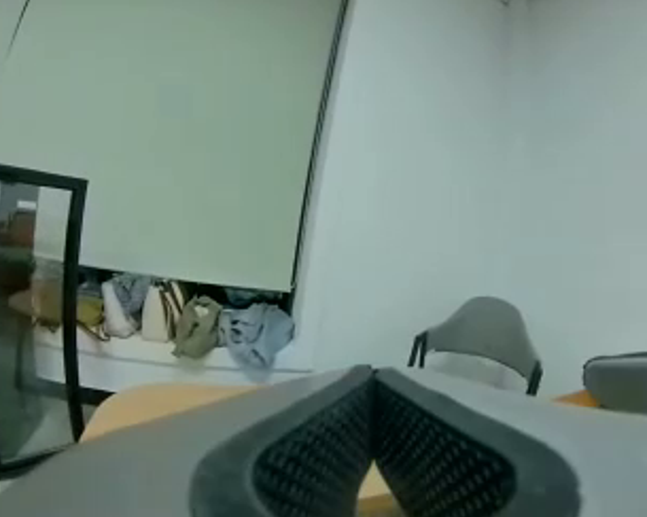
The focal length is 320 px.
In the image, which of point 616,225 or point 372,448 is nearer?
point 372,448

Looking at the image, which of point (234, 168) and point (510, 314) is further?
point (234, 168)

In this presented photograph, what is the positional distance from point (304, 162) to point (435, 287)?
38.53 inches

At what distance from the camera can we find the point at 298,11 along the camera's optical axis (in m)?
1.46

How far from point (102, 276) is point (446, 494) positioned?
1778mm

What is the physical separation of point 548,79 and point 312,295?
1790 mm

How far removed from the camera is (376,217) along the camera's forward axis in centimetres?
155.2

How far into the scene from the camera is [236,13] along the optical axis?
4.559 ft

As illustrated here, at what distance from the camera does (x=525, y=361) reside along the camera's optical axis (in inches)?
46.40

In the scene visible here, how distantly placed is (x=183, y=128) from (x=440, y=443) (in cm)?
167.9

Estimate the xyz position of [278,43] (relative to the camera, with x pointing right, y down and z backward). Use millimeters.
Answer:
(-267, -1121, -1473)

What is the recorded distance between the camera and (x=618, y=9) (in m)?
0.92

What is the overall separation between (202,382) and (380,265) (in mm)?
1009

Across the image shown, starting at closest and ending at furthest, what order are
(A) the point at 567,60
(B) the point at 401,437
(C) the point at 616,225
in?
(B) the point at 401,437 → (C) the point at 616,225 → (A) the point at 567,60

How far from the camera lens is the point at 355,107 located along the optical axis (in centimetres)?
143.9

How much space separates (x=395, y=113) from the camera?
4.904 feet

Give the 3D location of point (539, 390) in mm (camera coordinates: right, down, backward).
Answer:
(1081, 725, -1399)

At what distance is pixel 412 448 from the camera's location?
0.288 feet

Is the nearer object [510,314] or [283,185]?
[510,314]

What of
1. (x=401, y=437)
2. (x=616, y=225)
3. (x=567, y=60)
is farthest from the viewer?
(x=567, y=60)

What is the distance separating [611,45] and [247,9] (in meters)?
1.95

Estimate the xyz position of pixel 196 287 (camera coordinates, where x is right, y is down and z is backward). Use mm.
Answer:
(-657, 155, -1653)

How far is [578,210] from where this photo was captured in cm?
126.5
